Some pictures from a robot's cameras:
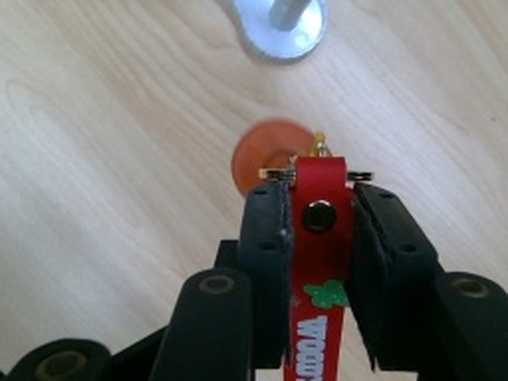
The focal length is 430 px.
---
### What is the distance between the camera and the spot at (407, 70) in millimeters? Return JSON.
{"value_mm": 318}

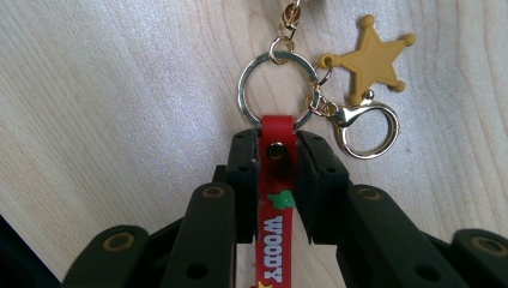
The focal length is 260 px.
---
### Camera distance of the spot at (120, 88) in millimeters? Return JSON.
{"value_mm": 100}

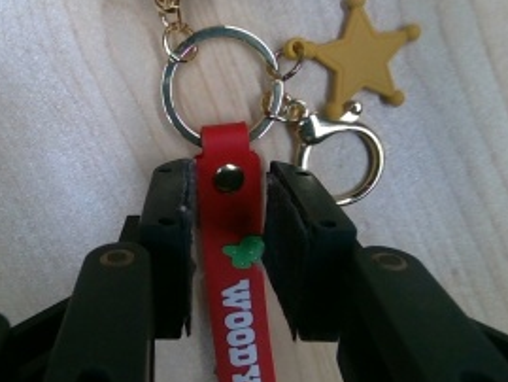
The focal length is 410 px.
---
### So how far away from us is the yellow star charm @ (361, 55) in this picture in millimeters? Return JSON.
{"value_mm": 107}

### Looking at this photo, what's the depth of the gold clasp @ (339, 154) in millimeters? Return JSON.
{"value_mm": 114}

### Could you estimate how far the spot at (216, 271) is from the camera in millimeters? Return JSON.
{"value_mm": 95}

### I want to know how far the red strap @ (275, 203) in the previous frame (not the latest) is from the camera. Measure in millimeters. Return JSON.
{"value_mm": 90}

